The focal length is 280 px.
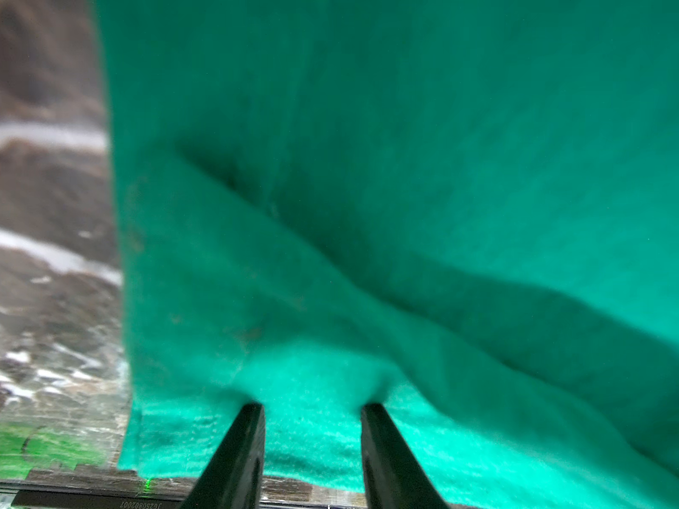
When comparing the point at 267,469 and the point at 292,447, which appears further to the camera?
the point at 267,469

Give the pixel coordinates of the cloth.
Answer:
[391, 177]

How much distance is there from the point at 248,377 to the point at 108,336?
0.04m

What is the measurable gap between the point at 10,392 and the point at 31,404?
1.1 centimetres

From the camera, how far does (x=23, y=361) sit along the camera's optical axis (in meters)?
0.07

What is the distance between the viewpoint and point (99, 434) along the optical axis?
0.392ft

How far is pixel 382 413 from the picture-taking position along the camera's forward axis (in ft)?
0.28

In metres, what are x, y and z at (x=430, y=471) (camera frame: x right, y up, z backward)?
(0.037, -0.084, -0.123)

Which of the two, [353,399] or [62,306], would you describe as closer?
[62,306]

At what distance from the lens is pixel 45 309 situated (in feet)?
0.18

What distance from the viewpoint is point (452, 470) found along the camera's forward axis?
12.2 centimetres

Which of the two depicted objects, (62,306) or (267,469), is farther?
(267,469)

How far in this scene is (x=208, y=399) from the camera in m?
0.08

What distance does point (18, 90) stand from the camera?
2.9 centimetres

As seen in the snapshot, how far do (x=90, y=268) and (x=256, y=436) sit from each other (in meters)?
0.06

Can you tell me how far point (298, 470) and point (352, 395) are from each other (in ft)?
0.27

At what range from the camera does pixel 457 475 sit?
0.415ft

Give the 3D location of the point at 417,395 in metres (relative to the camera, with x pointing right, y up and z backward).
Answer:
(0.021, -0.036, -0.081)
